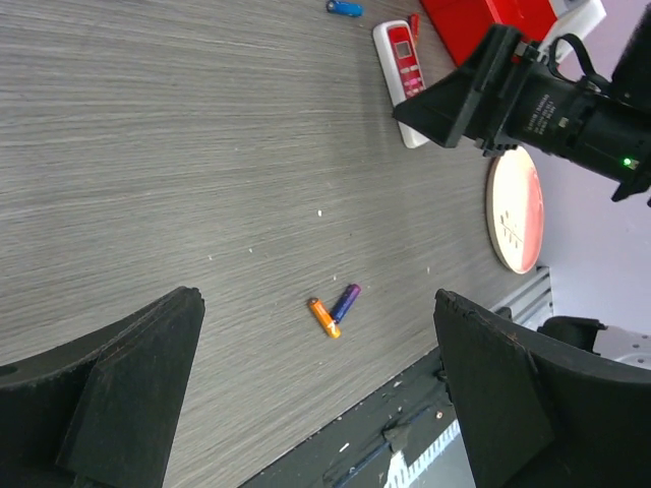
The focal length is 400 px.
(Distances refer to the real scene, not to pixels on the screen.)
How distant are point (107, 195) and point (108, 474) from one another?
0.196m

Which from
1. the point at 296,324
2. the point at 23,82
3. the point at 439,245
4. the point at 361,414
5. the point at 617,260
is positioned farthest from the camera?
the point at 617,260

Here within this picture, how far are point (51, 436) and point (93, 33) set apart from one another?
9.94 inches

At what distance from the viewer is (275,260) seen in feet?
1.069

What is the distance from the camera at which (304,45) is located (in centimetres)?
35.3

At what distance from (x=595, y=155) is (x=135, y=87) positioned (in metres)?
0.335

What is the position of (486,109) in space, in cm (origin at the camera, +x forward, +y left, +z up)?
(35.4, -14.3, 12.2)

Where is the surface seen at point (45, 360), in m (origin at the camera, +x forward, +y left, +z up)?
(0.080, 0.057, -0.023)

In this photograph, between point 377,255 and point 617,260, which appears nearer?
point 377,255

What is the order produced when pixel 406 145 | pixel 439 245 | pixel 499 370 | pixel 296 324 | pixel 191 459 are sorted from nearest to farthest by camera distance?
pixel 499 370, pixel 191 459, pixel 296 324, pixel 406 145, pixel 439 245

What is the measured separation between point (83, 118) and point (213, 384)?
0.193 meters

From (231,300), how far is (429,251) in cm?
27.3

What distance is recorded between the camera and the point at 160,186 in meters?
0.263

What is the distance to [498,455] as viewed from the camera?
0.092 m

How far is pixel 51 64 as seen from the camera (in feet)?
0.728

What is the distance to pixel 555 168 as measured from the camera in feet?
2.378

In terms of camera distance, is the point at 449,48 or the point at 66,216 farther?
the point at 449,48

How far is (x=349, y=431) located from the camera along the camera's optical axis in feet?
1.250

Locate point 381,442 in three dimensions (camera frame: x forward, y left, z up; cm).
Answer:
(41.4, -5.8, -20.5)

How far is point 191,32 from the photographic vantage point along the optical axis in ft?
0.917

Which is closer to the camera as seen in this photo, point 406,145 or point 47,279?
point 47,279

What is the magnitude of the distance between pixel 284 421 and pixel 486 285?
15.18 inches

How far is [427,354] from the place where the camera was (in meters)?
0.476
